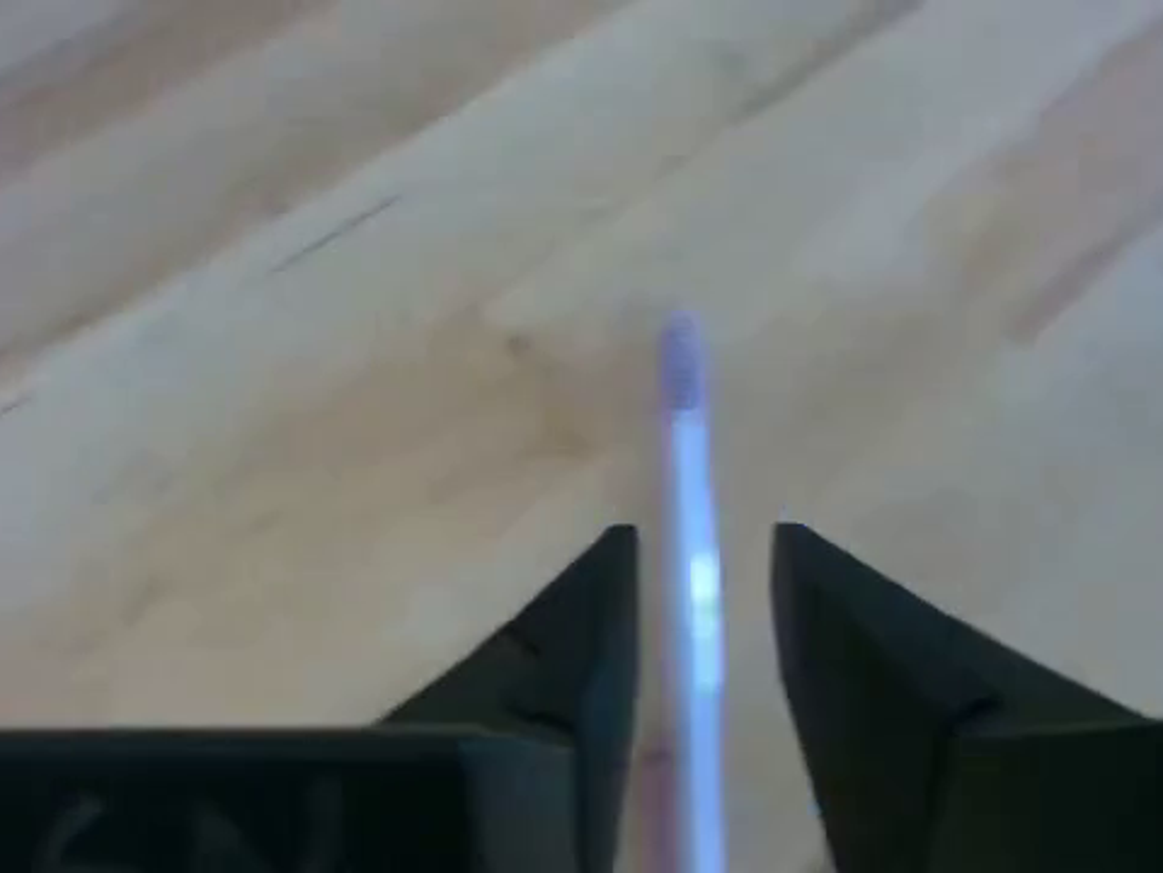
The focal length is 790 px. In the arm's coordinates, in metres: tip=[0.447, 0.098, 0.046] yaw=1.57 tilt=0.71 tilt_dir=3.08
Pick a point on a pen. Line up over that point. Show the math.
Pen: pixel (689, 486)
Where the gripper would land: (685, 616)
Offset right in the picture ≈ 0.001 m
Offset up in the picture ≈ 0.027 m
Picture right, in the arm's axes = (cos(yaw), sin(yaw)) = (cos(1.57), sin(1.57)) = (0.001, 1.000)
Picture up, in the arm's axes = (-sin(yaw), cos(yaw)) = (-1.000, 0.001)
Move = offset right · picture right + offset up · picture up = 0.001 · (0.001, 1.000) + 0.027 · (-1.000, 0.001) = (-0.027, 0.001) m
Target = tip + move = (0.447, 0.098) + (-0.027, 0.001) = (0.420, 0.099) m
Distance to move = √((-0.027)² + 0.001²) = 0.027 m
Lined up before moving (within 0.02 m)? 0.027 ≥ 0.02, so no
